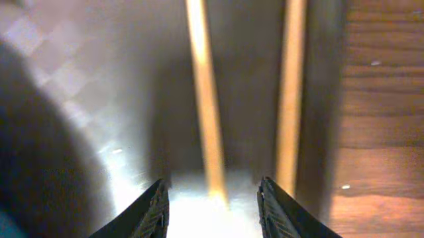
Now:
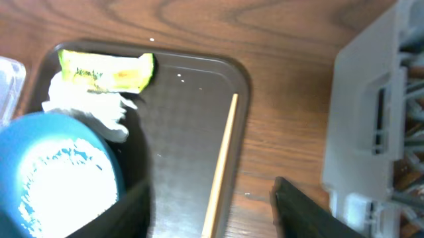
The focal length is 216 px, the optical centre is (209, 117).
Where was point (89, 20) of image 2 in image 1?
out of view
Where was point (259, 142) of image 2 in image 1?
[360, 67]
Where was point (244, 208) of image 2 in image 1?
[341, 215]
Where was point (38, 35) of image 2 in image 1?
out of view
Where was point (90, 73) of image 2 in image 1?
out of view
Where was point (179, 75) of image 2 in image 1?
out of view
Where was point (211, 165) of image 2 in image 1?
[257, 145]
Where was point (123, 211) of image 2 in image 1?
on the gripper
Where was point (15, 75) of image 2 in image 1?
out of view
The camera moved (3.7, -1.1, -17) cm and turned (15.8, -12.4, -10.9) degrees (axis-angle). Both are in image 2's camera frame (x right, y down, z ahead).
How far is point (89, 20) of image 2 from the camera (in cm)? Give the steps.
In image 1: out of view, so can't triangulate
Depth ≈ 32.8 cm
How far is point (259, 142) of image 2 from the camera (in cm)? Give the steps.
In image 1: (360, 67)
Lens distortion: small
With the camera's turn undone = (360, 67) rotated by (-15.8, 12.4, 10.9) degrees = (444, 164)
Shift in x = 444 − 259 = 185 px
Pixels from centre = 444 − 209 = 235 px
Depth = (focal length × move right − pixels from centre × move ahead) / shift = (216 × 3.7 − 235 × (-17)) / 185 = (799.2 − (-3995)) / 185 = 4794.2 / 185 = 25.9 cm
